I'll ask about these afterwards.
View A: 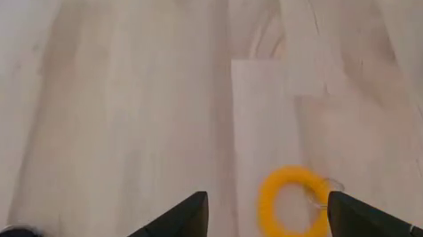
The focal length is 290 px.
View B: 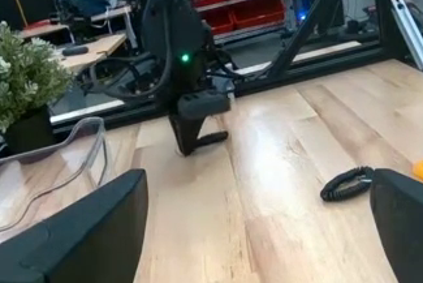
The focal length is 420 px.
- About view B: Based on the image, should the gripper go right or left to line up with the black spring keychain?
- right
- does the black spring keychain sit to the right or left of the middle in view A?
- left
